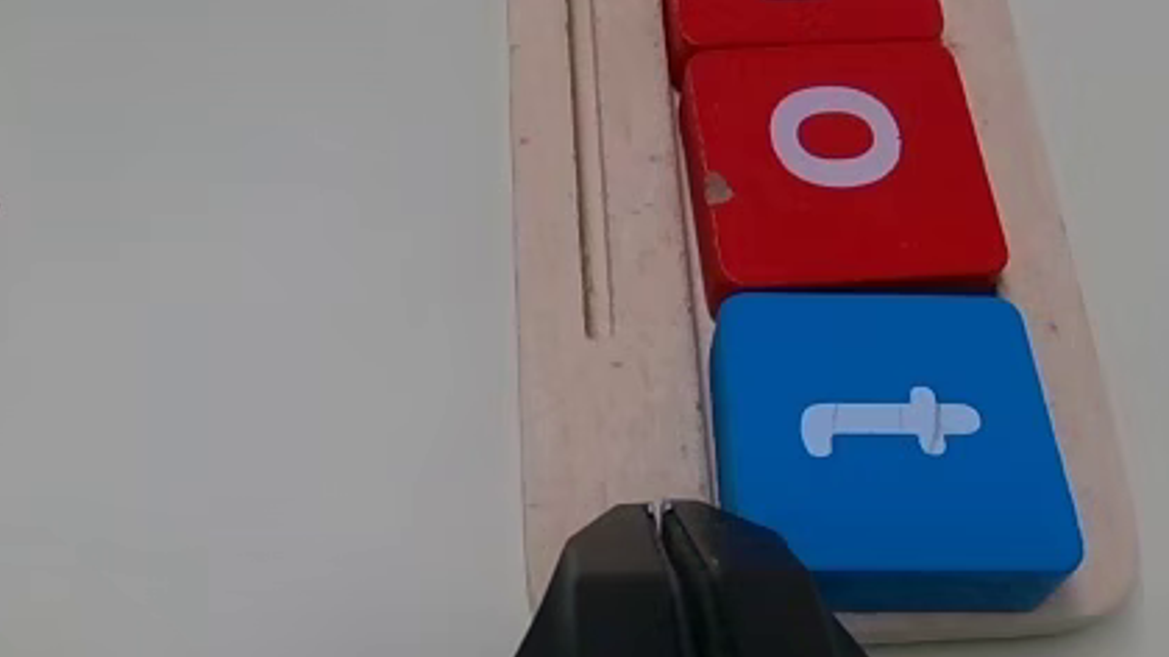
Side to side, the width of the red block @ [833, 157] is about 0.034 meters.
The vector from the red block @ [833, 157] to the wooden tray @ [610, 318] has a length of 0.032 meters.
A gripper closing on the blue block @ [883, 435] needs an opening of about 0.034 meters.
